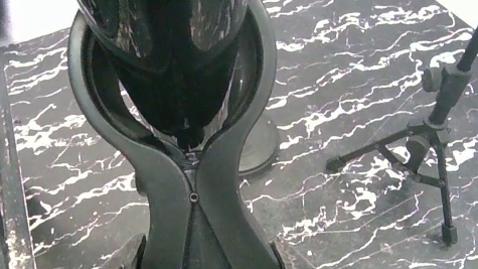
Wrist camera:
> How far does the hand have to reach forward to get level with the tripod stand located at (427,134)? Tell me briefly.
214 mm more.
> which way to nudge the arm for the tripod stand located at (427,134), left or right
Tell me briefly.
Right, that's it.
